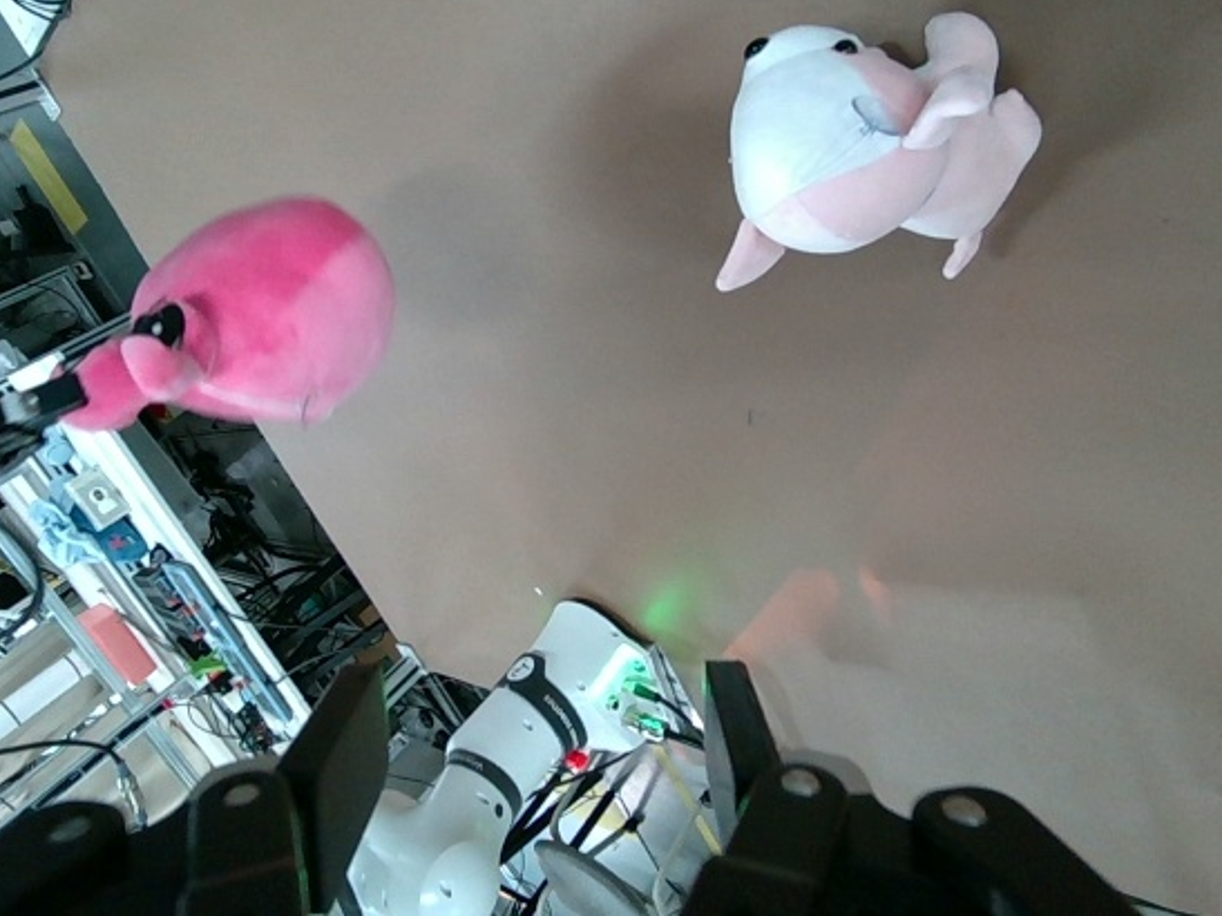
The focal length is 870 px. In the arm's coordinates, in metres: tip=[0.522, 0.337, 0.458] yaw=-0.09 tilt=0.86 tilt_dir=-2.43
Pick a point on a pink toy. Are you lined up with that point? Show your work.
Pink toy: at (858, 146)
Where the gripper would land if it went straight down: (1128, 53)
Offset right in the image ≈ -0.073 m
Offset up in the image ≈ -0.017 m
Image right, in the arm's axes = (cos(yaw), sin(yaw)) = (cos(-0.09), sin(-0.09)) = (0.996, -0.090)
Image up, in the arm's axes = (-sin(yaw), cos(yaw)) = (0.090, 0.996)
Move = offset right · image right + offset up · image up = -0.073 · (0.996, -0.090) + (-0.017) · (0.090, 0.996) = (-0.074, -0.010) m
Goal = tip + move = (0.522, 0.337) + (-0.074, -0.010) = (0.448, 0.327) m
Length of the move = √((-0.074)² + (-0.010)²) = 0.075 m
Lined up (within 0.02 m)? 0.075 ≥ 0.02, so no
